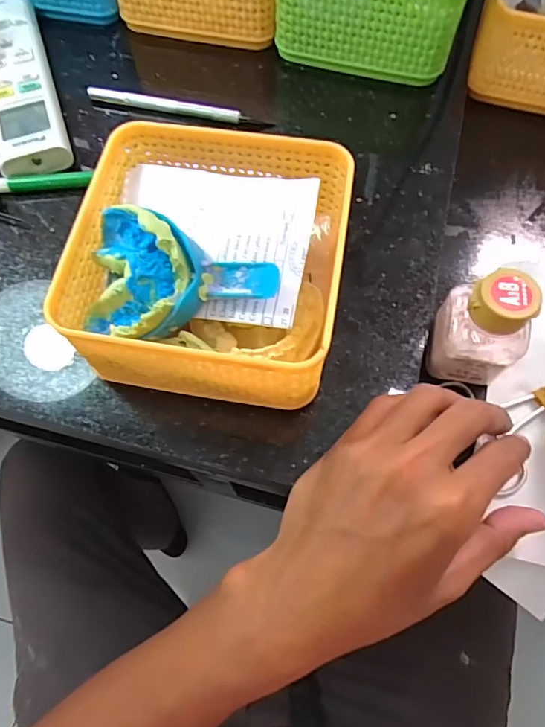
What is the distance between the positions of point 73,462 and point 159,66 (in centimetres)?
37.7

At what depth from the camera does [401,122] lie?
0.34 meters

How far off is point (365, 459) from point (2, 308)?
0.23m

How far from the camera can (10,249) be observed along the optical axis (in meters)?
0.30

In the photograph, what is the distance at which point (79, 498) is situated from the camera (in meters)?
0.48

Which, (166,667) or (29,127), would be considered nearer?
(166,667)

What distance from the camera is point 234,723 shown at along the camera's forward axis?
383 millimetres

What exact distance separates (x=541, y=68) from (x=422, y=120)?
91 mm

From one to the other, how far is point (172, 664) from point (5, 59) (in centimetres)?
41.1

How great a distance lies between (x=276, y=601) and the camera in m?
0.21

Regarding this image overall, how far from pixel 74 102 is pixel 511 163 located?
32.6 cm

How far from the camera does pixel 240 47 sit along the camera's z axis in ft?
1.22

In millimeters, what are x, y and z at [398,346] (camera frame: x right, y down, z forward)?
(73, -10, 270)

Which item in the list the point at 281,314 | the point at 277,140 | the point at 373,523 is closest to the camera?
the point at 373,523

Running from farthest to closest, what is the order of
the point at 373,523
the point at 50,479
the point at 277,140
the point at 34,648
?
the point at 50,479 > the point at 34,648 > the point at 277,140 > the point at 373,523

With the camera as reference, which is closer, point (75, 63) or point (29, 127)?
point (29, 127)

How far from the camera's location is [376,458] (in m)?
0.20

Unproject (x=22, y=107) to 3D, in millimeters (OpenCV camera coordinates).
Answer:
(-172, -176, 322)

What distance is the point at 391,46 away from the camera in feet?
1.10

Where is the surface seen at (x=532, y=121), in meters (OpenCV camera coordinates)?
(0.201, -0.186, 0.371)

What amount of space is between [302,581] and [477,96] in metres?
0.38

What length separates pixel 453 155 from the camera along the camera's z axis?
0.33 m

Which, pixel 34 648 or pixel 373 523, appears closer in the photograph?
pixel 373 523
